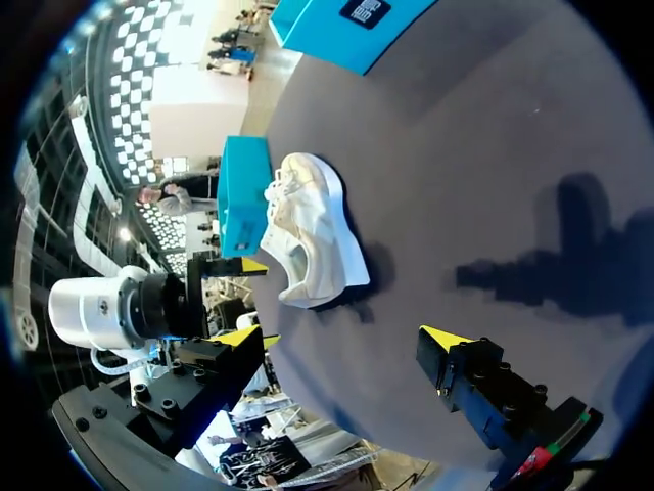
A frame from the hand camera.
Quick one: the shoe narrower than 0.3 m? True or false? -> true
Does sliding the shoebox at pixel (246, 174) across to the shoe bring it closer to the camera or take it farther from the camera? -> closer
